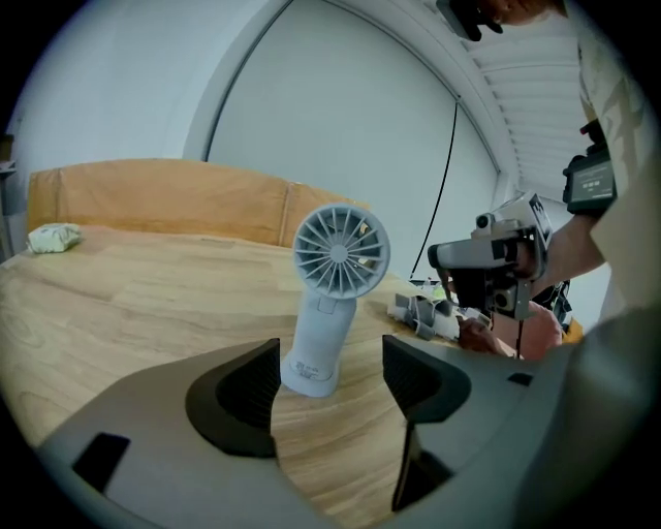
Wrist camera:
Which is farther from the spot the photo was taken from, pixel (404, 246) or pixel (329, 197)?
Pixel (404, 246).
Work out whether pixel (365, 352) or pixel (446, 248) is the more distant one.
Pixel (365, 352).
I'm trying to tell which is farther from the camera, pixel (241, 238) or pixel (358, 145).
Pixel (358, 145).
